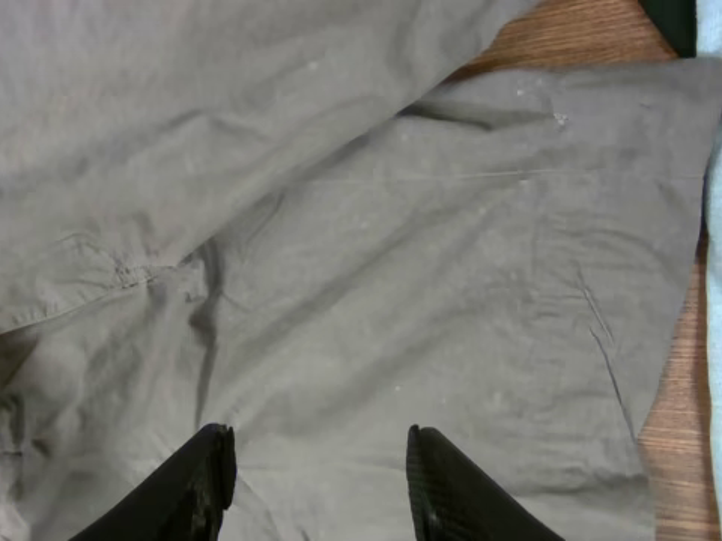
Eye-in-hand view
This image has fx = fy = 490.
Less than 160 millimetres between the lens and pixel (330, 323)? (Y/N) N
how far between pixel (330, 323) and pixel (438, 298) 61 millimetres
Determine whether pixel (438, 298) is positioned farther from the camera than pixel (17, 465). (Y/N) N
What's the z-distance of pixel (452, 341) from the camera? 255 millimetres
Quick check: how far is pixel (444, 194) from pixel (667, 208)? 93 millimetres
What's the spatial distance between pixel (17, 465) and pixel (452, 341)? 356 millimetres
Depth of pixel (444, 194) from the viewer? 240 millimetres
